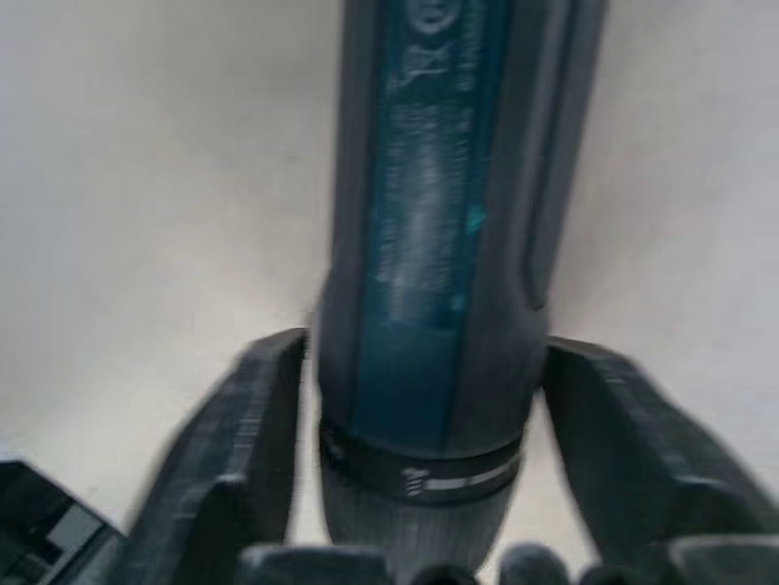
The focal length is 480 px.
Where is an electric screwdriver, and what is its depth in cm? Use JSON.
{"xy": [464, 92], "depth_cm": 5.8}
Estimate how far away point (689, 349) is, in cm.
10.2
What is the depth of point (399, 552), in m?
0.08
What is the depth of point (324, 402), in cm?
8.4
